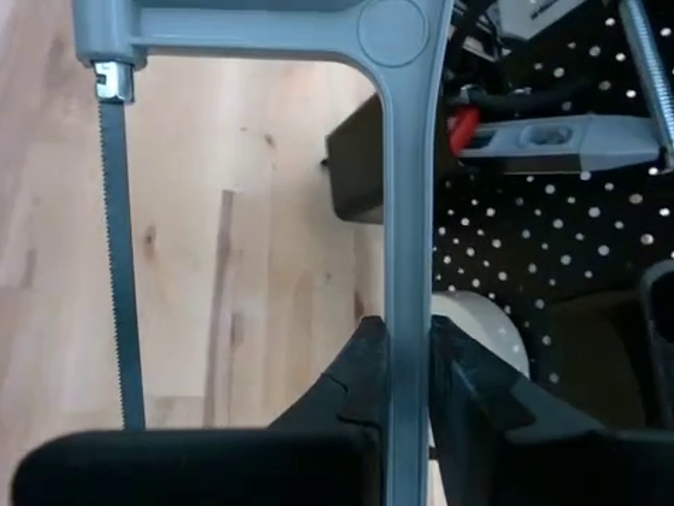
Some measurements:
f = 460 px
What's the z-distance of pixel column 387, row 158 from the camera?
9.8 centimeters

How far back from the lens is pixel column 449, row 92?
31.9 centimeters

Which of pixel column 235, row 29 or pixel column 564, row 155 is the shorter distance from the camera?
Pixel column 235, row 29

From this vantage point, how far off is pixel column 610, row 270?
27.6 centimeters

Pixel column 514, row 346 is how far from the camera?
31.6 centimeters

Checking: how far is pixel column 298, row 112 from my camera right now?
44.9 centimeters

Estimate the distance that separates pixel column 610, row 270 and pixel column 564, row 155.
7.8 centimeters

